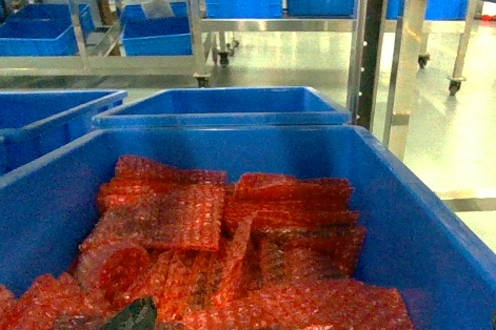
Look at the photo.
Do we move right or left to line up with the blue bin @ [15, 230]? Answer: left
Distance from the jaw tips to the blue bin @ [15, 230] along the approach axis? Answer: Close to 0.216m.
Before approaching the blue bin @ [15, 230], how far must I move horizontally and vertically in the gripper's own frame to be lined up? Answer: The gripper should go 0.235m left and 0.118m down.
